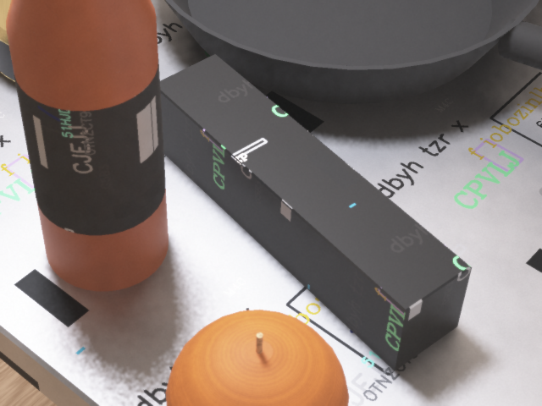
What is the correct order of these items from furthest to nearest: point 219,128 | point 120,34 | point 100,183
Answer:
point 219,128 > point 100,183 > point 120,34

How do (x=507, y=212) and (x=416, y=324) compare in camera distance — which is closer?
(x=416, y=324)

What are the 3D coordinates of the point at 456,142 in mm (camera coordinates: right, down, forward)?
(100, -33, 618)

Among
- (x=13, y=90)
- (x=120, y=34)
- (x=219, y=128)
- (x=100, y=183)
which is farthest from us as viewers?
(x=13, y=90)

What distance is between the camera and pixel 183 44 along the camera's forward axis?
0.669m

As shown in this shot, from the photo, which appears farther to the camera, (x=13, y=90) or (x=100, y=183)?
(x=13, y=90)

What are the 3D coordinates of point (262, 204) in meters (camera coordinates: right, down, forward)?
(-0.004, 0.001, 0.541)

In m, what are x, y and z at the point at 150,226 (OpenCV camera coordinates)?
(-0.055, 0.011, 0.526)

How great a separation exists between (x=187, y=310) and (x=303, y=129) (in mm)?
104

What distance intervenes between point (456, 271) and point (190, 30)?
0.749 ft

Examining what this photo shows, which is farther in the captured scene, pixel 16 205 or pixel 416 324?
pixel 16 205

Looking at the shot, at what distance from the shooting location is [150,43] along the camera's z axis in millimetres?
458

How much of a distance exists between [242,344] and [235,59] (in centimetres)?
22.6

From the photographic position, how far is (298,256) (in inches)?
21.13

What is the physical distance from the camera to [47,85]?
0.451 m

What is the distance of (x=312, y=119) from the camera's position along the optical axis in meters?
0.628

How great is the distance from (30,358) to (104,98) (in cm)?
13.5

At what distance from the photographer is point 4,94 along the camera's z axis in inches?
25.00

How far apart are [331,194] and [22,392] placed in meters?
1.163

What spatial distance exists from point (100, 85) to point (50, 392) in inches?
6.23

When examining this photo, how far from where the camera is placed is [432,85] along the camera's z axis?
0.638m

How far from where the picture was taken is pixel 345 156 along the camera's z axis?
0.608 meters

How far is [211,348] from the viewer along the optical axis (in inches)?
17.41
